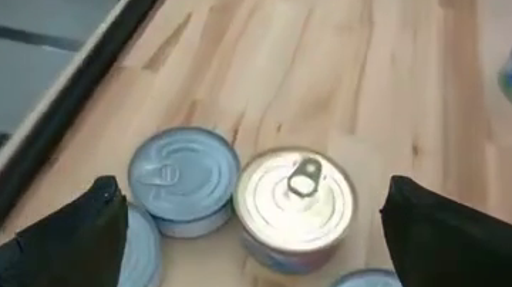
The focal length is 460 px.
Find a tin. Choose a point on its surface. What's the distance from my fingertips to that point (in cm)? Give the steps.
Where the fingertips would meet: at (255, 202), depth ≈ 11.0 cm
Tin: at (184, 166), depth ≈ 36.1 cm
Ahead = object depth - fingertip depth = 36.1 - 11.0 = 25.1 cm
Right of the fingertips ≈ -3.2 cm
Down from the fingertips ≈ 1.6 cm
Distance = √(ahead² + right² + down²) = √(25.1² + (-3.2)² + 1.6²) = 25.4 cm
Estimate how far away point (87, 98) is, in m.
0.452
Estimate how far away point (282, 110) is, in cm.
43.8
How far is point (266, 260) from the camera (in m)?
0.326
